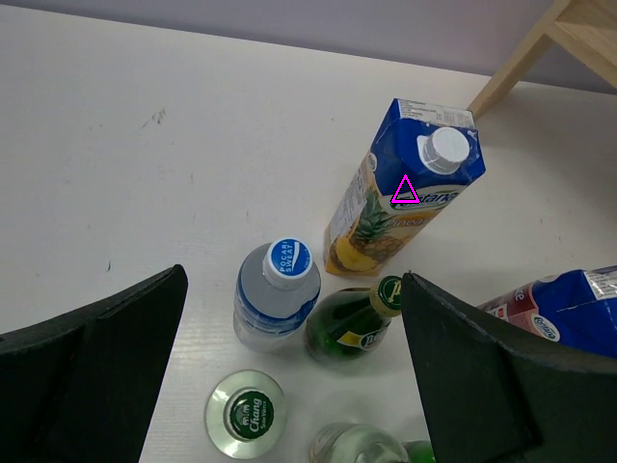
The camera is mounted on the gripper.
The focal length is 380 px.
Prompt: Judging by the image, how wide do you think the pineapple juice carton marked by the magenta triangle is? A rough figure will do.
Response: 8 cm

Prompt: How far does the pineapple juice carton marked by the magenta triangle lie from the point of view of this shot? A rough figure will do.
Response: 28 cm

